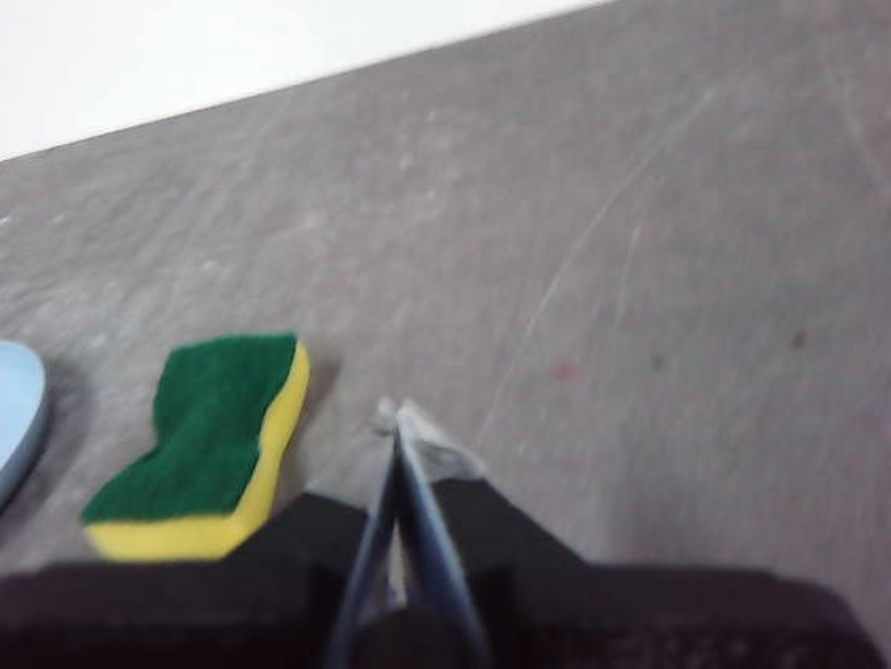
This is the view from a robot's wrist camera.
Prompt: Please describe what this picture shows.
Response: The picture shows a gripper above a scratched grey surface on which a green and yellow sponge lies beside a partly visible light blue round object.

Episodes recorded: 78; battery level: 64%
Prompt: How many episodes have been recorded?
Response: 78 episodes

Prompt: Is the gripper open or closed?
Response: The gripper appears to be closed, with its tips together.

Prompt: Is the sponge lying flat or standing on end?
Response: The sponge is lying flat with its green side facing up.

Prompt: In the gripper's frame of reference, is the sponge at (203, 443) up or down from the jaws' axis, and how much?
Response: 8.9 cm down.

